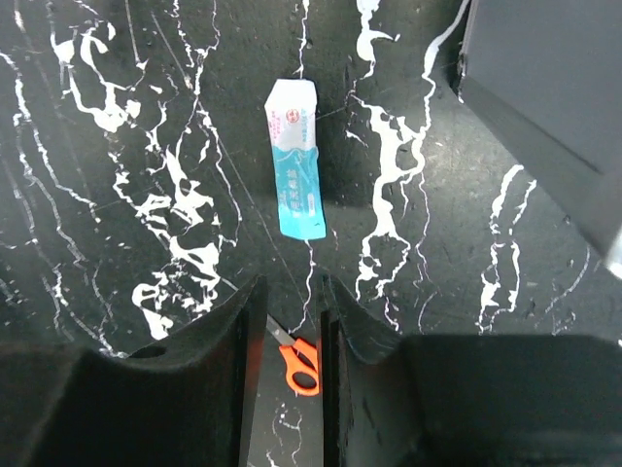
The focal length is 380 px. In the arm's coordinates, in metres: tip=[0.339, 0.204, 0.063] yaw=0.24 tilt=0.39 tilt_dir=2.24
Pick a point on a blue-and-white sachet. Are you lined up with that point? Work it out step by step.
Blue-and-white sachet: pixel (296, 161)
Going straight down, the gripper lands at: (308, 225)
Gap right in the image ≈ -0.004 m
Gap up in the image ≈ 0.034 m
Image right, in the arm's axes = (cos(yaw), sin(yaw)) = (cos(0.24), sin(0.24)) = (0.971, 0.238)
Image up, in the arm's axes = (-sin(yaw), cos(yaw)) = (-0.238, 0.971)
Move = gap right × image right + gap up × image up = -0.004 × (0.971, 0.238) + 0.034 × (-0.238, 0.971) = (-0.012, 0.032) m
Goal = tip + move = (0.339, 0.204) + (-0.012, 0.032) = (0.327, 0.236) m
Distance to move = √((-0.012)² + 0.032²) = 0.034 m
Lined up (within 0.02 m)? 0.034 ≥ 0.02, so no
